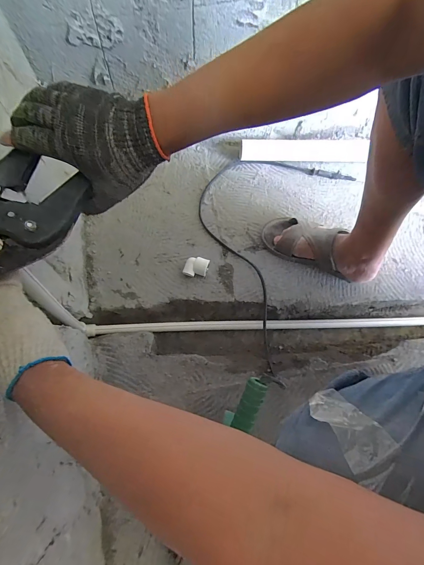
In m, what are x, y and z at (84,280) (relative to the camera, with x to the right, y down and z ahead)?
(-0.275, -0.005, 0.641)

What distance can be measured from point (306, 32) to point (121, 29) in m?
0.411

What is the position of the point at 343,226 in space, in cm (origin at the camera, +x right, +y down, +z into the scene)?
(33.0, -14.0, 74.7)

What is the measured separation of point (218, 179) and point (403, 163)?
1.459ft

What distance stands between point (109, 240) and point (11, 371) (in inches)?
19.42

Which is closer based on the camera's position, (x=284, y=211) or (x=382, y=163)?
(x=382, y=163)

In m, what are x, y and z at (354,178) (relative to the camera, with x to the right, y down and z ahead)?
(0.377, -0.275, 0.788)

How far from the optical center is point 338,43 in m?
0.240

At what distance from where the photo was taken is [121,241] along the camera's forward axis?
2.295 ft

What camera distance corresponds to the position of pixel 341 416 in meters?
0.254

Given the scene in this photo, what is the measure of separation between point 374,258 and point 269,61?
468 mm

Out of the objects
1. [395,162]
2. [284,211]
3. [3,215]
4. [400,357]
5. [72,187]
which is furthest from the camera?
[284,211]

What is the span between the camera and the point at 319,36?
0.241 m

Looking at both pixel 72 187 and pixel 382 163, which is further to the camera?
pixel 382 163

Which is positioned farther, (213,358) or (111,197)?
(213,358)

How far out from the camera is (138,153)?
0.294m

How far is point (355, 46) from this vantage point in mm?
237

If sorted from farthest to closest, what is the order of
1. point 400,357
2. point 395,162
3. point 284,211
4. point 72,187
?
point 284,211 > point 400,357 > point 395,162 > point 72,187

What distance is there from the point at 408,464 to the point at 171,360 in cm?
46.4

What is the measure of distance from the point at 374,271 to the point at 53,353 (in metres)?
0.614

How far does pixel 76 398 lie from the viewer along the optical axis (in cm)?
23.9

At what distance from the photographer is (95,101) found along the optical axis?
291 mm

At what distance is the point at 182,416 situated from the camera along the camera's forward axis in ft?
0.812
